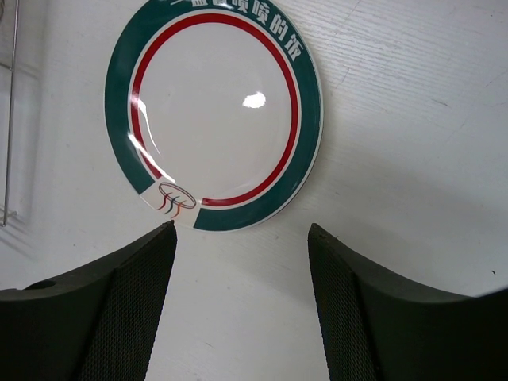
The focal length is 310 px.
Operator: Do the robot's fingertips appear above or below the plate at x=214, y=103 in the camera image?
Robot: below
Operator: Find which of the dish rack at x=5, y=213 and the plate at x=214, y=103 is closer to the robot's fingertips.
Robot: the plate
